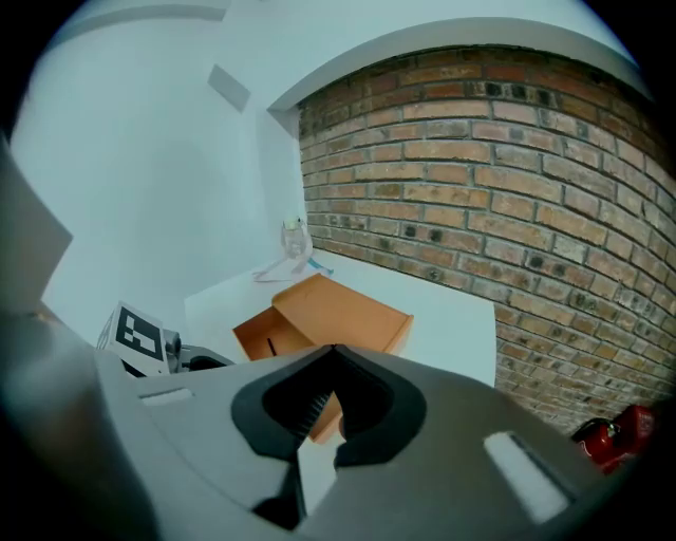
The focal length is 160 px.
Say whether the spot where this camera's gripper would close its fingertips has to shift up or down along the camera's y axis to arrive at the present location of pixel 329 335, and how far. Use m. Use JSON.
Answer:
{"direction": "down", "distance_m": 0.056}

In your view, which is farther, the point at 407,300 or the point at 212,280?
the point at 212,280

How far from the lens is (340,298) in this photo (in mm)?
317

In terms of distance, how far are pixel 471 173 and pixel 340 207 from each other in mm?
448

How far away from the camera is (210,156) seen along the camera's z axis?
0.422m

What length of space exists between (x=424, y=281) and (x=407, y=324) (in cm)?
29.8

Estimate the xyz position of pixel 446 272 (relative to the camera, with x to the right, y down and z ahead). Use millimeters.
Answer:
(331, 16, 423)

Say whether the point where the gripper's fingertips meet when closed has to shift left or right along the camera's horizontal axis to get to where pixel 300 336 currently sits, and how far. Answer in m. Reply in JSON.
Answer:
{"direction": "left", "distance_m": 0.067}

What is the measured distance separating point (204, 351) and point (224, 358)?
33 millimetres

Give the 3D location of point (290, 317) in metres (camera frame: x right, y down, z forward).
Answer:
(-0.084, 0.094, 0.280)

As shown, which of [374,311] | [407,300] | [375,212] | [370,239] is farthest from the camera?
[370,239]

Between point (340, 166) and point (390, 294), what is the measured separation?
1.573 feet

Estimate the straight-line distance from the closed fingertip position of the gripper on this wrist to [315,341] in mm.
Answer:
141

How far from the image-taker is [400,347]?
245 millimetres

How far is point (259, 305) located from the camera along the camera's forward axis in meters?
0.412

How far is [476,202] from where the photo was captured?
1.002 ft

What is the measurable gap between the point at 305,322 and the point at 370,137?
55.4 centimetres

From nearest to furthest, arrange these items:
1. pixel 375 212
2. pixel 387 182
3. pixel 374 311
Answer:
pixel 374 311, pixel 387 182, pixel 375 212

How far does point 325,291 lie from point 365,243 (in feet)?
1.029

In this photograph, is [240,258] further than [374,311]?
Yes

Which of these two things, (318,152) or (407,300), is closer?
(407,300)

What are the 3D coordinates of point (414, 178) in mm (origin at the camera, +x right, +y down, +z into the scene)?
(222, -251, 390)

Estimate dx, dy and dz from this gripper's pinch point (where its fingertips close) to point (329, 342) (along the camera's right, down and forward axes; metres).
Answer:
(-0.004, 0.062, 0.120)

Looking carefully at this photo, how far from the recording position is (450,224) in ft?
1.221

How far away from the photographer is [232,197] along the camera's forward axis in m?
0.529

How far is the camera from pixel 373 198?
499 mm

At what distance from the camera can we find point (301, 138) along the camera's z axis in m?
0.593
